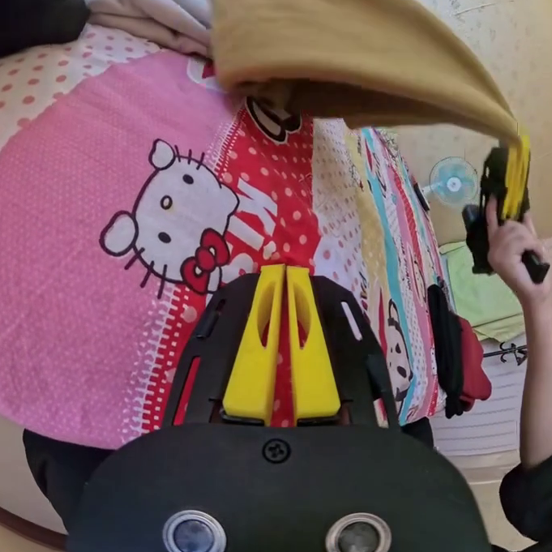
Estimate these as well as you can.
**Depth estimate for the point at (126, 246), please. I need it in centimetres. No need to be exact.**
10 cm.

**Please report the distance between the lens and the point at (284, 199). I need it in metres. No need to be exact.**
0.19 m.

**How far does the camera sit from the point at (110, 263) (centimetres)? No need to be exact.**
9 cm.

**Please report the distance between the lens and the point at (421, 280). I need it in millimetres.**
669 mm.

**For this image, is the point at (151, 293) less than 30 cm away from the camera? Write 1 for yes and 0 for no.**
1

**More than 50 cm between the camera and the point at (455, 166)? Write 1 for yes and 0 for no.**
1

